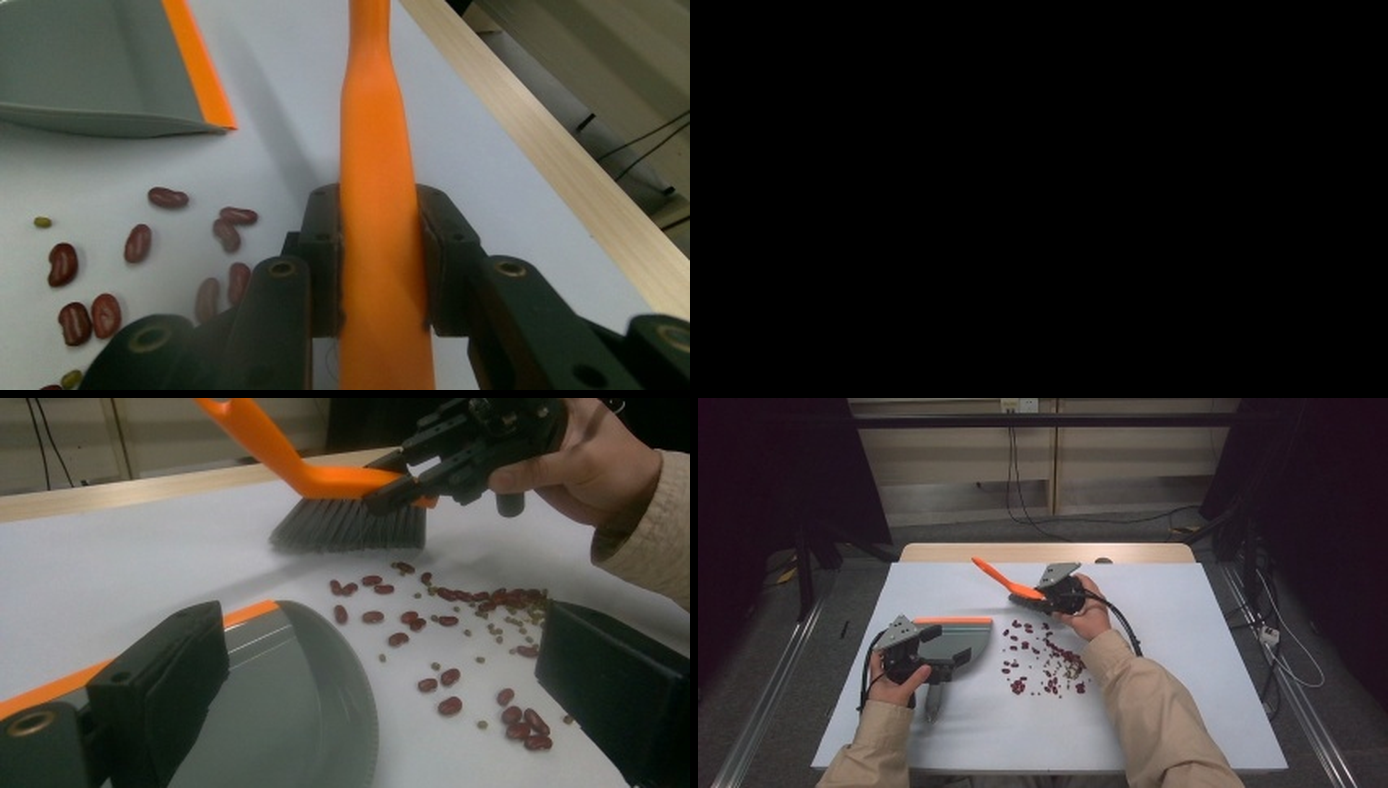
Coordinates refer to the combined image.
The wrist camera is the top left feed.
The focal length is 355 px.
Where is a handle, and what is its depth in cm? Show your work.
Pixel: (375, 163)
Endpoints: (341, 195), (416, 195)
Size in the image = 416 − 341 = 75 px
Real size ≈ 1.9 cm
Distance = focal length × real size / size in the image = 355 × 1.9 / 75 = 9.0 cm
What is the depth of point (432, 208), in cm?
9.0
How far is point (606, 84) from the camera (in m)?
1.080
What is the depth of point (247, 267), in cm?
14.5
